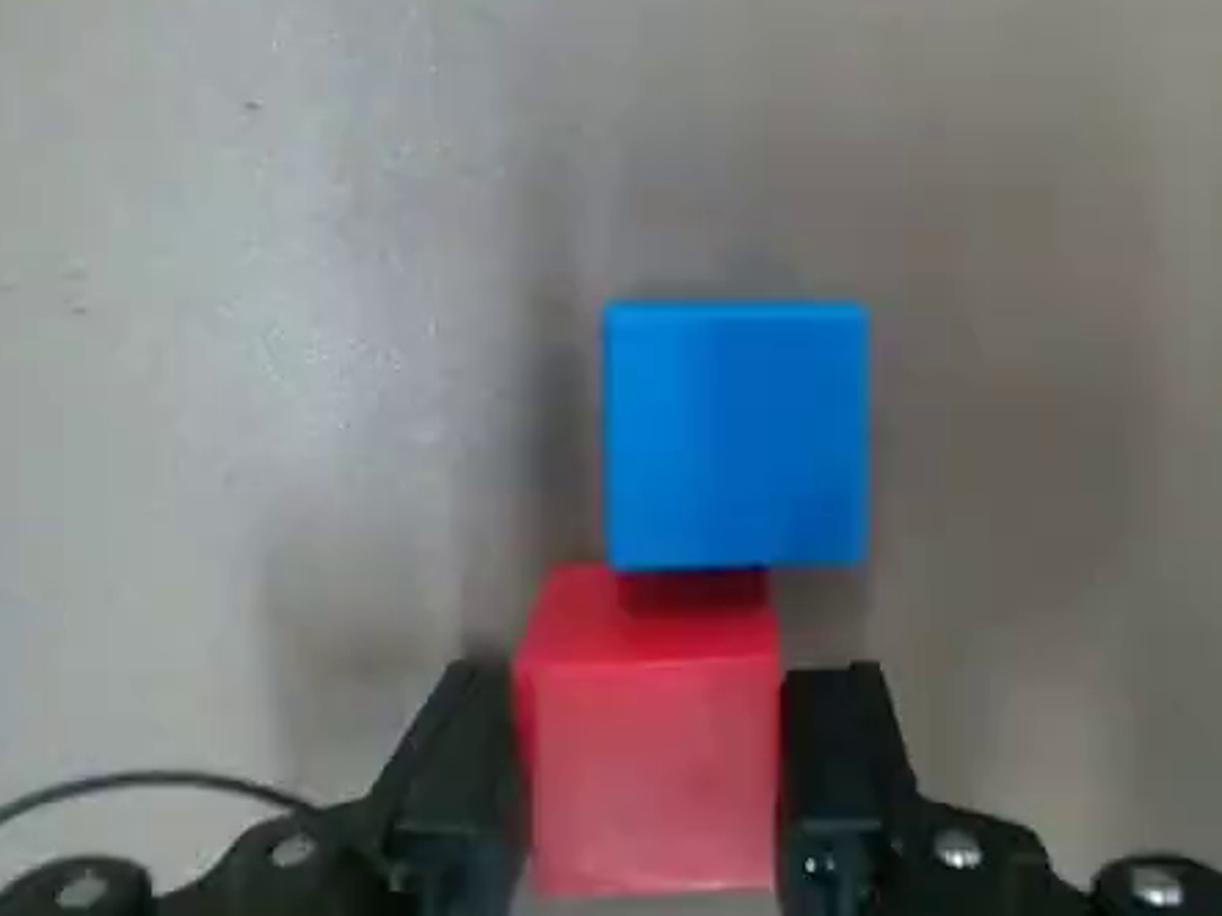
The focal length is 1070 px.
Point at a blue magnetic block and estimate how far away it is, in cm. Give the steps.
Position in the image: (732, 431)
Opposite edges: (602, 437), (870, 437)
Apparent size = 870 - 602 = 268 px
Real size ≈ 3.5 cm
Distance from the camera = focal length × real size / apparent size = 1070 × 3.5 / 268 = 14.0 cm
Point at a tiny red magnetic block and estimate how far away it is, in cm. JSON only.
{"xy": [646, 762], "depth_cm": 13.2}
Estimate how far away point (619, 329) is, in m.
0.136
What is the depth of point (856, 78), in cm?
17.3
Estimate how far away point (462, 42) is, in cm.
16.5
